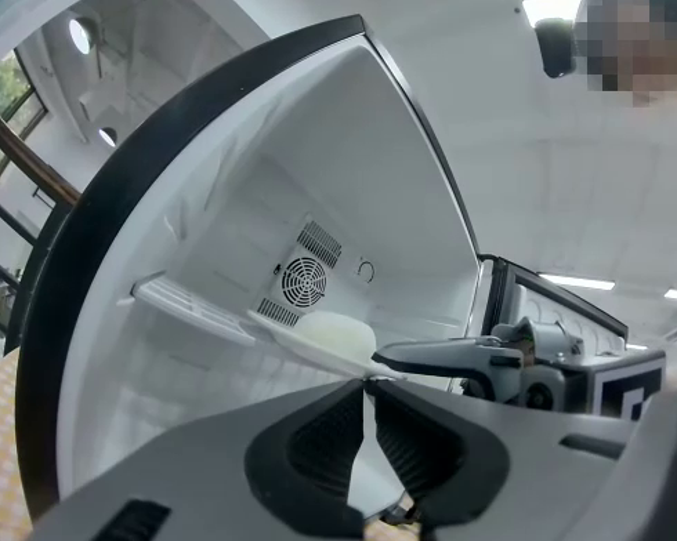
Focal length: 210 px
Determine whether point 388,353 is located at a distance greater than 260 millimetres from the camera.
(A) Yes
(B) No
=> B
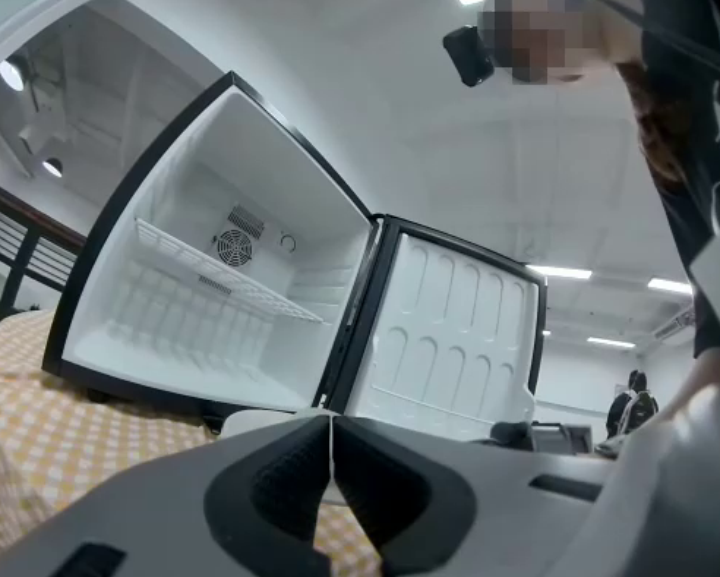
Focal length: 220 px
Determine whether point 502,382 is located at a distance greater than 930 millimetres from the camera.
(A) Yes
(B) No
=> B
